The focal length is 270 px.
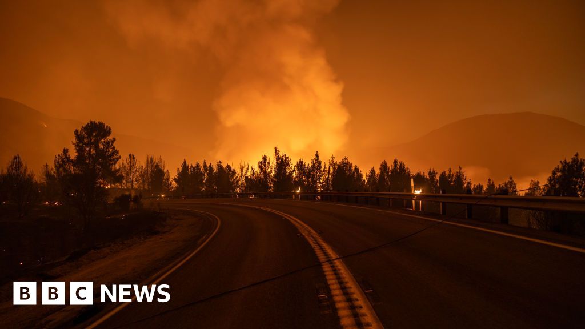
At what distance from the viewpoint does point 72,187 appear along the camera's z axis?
36.7 metres

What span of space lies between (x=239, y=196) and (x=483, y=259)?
5528cm

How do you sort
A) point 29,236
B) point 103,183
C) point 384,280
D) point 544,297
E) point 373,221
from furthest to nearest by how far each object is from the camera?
1. point 103,183
2. point 29,236
3. point 373,221
4. point 384,280
5. point 544,297

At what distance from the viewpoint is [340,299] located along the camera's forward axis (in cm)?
384

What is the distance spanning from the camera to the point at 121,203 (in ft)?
162

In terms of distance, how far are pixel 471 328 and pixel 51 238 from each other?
43.5 m

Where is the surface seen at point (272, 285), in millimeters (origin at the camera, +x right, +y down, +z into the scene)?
(-346, 2124, 4789)

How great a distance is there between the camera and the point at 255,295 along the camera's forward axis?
4.41 metres

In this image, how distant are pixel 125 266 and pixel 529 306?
9.12 metres

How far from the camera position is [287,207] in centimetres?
2219

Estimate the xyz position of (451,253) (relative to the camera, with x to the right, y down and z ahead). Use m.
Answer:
(3.44, 1.92, 5.89)

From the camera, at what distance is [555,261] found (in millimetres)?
4820

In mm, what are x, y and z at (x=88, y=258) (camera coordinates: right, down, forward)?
(-7964, 3675, 10656)

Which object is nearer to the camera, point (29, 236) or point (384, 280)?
point (384, 280)

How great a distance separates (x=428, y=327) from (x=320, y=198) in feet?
107

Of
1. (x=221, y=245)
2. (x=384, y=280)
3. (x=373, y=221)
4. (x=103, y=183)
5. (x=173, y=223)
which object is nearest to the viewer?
(x=384, y=280)

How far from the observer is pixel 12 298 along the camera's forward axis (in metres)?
7.03

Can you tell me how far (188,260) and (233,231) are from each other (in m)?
4.76

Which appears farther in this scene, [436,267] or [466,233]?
[466,233]

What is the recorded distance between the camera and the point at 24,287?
299 inches

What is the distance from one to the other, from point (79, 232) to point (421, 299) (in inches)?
1757

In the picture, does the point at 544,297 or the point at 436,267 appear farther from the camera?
the point at 436,267

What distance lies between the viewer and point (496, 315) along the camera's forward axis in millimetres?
3176
